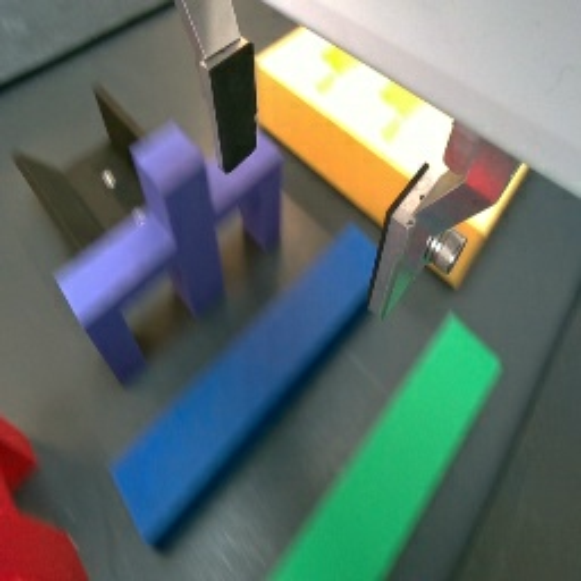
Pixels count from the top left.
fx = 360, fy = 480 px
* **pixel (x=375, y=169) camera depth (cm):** 29.0
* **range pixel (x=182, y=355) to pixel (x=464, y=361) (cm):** 19.1
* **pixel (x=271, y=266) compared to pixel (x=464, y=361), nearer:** pixel (x=464, y=361)
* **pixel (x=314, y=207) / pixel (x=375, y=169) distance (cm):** 6.2
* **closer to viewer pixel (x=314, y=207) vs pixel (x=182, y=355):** pixel (x=182, y=355)
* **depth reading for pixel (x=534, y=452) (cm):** 21.6
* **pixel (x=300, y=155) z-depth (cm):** 35.0
